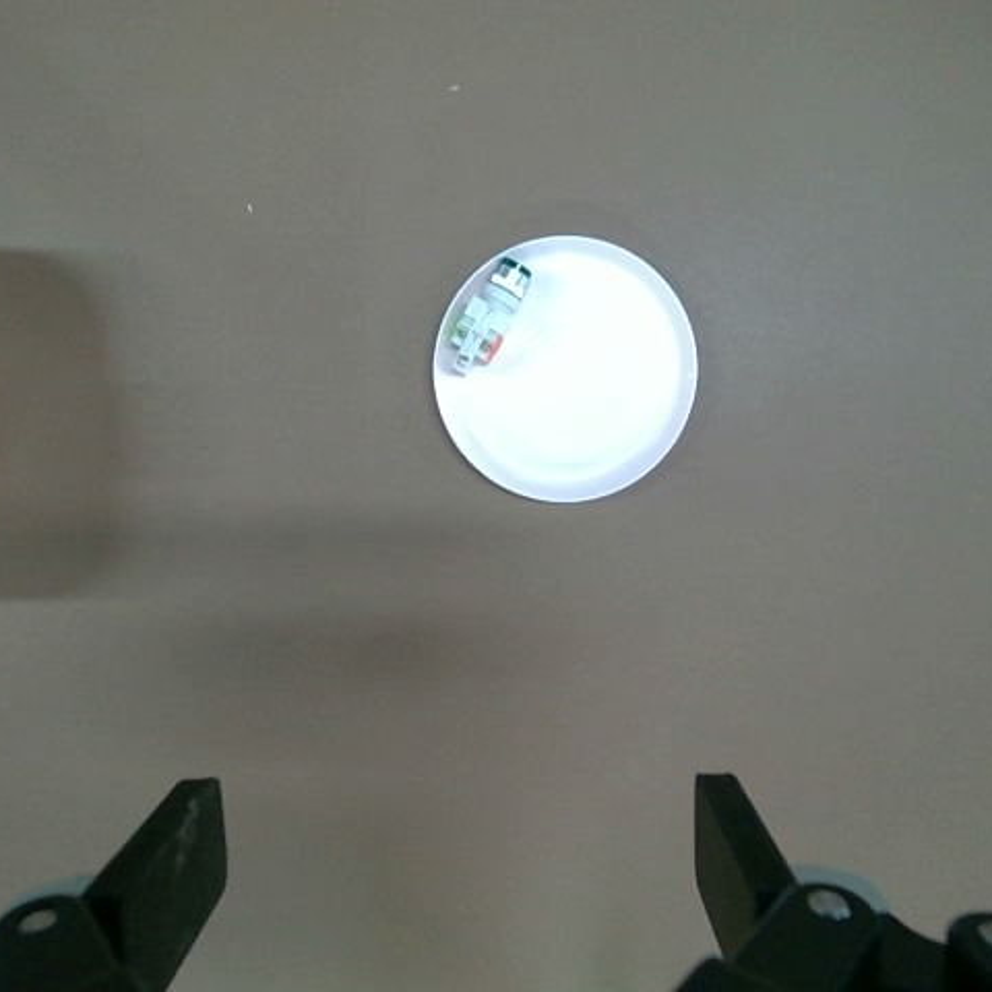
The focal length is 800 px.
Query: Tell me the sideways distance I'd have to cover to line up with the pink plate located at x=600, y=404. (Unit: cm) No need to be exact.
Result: right by 8 centimeters
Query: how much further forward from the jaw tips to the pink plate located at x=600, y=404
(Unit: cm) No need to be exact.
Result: 43 centimeters
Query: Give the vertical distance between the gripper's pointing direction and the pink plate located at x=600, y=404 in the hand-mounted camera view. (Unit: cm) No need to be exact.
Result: up by 8 centimeters
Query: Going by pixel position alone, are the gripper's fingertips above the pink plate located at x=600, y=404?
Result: no
